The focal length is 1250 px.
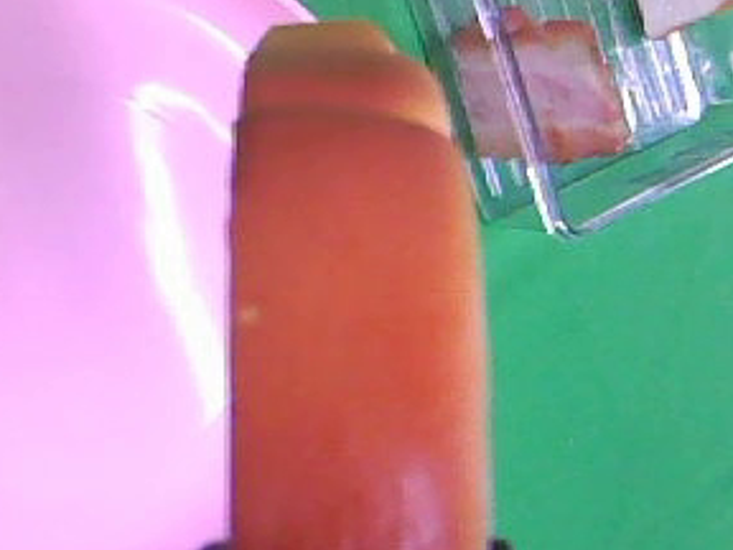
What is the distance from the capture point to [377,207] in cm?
8.8

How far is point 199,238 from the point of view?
1.218ft

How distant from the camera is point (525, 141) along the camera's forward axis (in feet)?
1.320

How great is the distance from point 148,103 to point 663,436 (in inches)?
9.74

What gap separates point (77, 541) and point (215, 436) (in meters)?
0.052

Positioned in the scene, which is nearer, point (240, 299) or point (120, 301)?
point (240, 299)

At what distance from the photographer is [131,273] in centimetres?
36.4

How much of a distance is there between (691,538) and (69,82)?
30.2cm

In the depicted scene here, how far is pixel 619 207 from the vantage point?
0.424 meters

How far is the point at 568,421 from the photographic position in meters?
0.468

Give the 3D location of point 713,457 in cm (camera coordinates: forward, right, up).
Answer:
(50.8, 14.0, -7.3)

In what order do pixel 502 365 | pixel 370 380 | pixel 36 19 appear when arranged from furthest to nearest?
1. pixel 502 365
2. pixel 36 19
3. pixel 370 380

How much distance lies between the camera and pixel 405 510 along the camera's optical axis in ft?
0.275

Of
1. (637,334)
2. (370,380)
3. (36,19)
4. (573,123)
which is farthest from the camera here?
(637,334)

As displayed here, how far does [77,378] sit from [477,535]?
284 mm

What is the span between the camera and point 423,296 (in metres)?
0.086

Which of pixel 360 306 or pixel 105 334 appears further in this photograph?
pixel 105 334

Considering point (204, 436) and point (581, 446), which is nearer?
point (204, 436)

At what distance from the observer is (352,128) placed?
93mm

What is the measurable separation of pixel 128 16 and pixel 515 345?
183 millimetres

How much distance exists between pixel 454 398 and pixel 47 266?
0.286 m

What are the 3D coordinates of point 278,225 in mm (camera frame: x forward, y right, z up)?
(86, -6, 3)

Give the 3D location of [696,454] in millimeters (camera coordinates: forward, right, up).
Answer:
(503, 131, -72)
